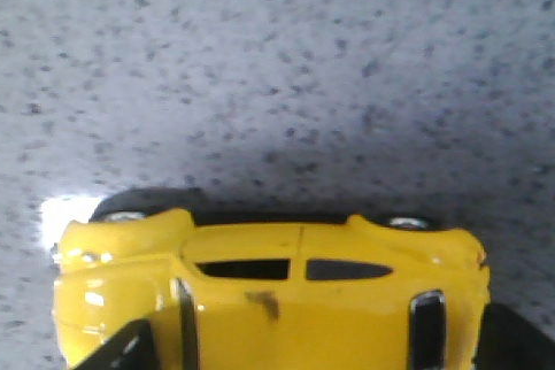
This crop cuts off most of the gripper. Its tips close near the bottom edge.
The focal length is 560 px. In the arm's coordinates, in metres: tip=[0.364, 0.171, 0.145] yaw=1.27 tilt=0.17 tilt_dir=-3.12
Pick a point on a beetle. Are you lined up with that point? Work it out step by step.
Beetle: pixel (280, 318)
Where the gripper would land: (326, 355)
Offset right in the image ~ -0.009 m
Offset up in the image ~ 0.011 m
Image right, in the arm's axes = (cos(yaw), sin(yaw)) = (cos(1.27), sin(1.27)) = (0.296, 0.955)
Image up, in the arm's axes = (-sin(yaw), cos(yaw)) = (-0.955, 0.296)
Move = offset right * image right + offset up * image up = -0.009 * (0.296, 0.955) + 0.011 * (-0.955, 0.296) = (-0.013, -0.005) m
Target = tip + move = (0.364, 0.171) + (-0.013, -0.005) = (0.351, 0.166) m
Length of the move = sqrt((-0.013)**2 + (-0.005)**2) = 0.014 m
Lined up (within 0.02 m)? 0.014 < 0.02, so yes
